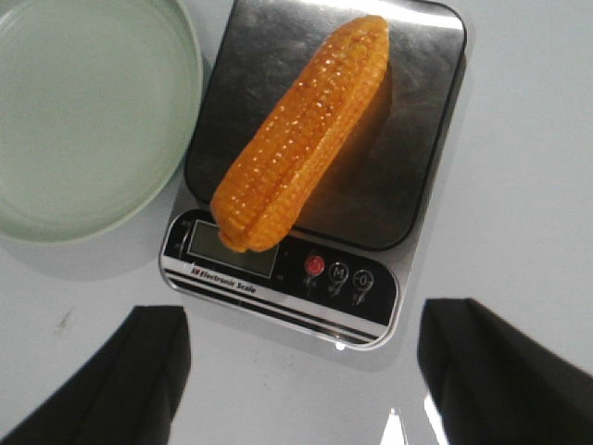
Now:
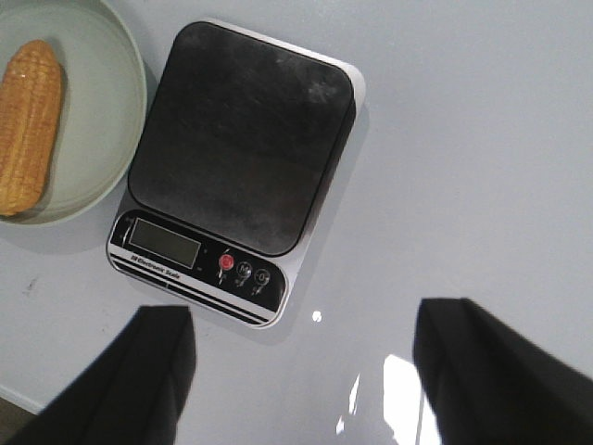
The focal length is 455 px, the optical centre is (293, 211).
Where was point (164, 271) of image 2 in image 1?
[235, 284]
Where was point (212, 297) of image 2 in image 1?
[299, 312]
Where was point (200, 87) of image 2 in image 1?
[268, 48]
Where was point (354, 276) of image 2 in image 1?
[480, 273]
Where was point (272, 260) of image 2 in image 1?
[376, 256]
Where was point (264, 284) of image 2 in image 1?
[367, 289]
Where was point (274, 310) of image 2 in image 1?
[385, 323]
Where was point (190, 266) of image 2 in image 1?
[268, 275]
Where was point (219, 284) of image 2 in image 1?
[307, 295]
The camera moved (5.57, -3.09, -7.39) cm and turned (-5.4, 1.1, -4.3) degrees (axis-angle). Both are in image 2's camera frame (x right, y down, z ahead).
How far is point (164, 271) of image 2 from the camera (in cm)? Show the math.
Same point in image 1: (235, 284)
Lens distortion: small
Without the rotation = (235, 284) rotated by (5.4, -1.1, 4.3) degrees = (223, 236)
Shift in x = 223 - 164 = 59 px
Pixels from centre = 223 - 293 = -70 px
Depth = (focal length * move right - pixels from centre * move ahead) / shift = (455 * 5.57 - (-70) * (-7.39)) / 59 = (2534.35 - 517.3) / 59 = 2017.05 / 59 = 34.2 cm
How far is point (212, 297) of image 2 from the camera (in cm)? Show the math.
Same point in image 1: (299, 312)
Lens distortion: small
Without the rotation = (299, 312) rotated by (5.4, -1.1, 4.3) degrees = (284, 268)
Shift in x = 284 - 212 = 72 px
Pixels from centre = 284 - 293 = -9 px
Depth = (focal length * move right - pixels from centre * move ahead) / shift = (455 * 5.57 - (-9) * (-7.39)) / 72 = (2534.35 - 66.51) / 72 = 2467.84 / 72 = 34.3 cm
